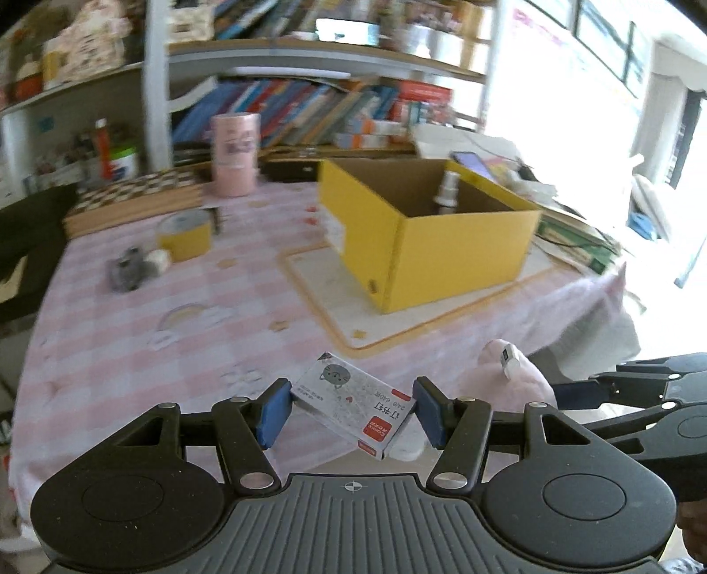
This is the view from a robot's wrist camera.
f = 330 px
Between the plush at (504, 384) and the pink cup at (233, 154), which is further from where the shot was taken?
pink cup
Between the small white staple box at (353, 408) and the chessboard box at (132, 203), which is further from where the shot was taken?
chessboard box
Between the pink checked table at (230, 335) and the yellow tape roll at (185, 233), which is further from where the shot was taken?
yellow tape roll
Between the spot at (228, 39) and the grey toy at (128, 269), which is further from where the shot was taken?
spot at (228, 39)
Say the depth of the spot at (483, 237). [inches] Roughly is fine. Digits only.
14
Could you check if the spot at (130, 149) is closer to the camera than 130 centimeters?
yes
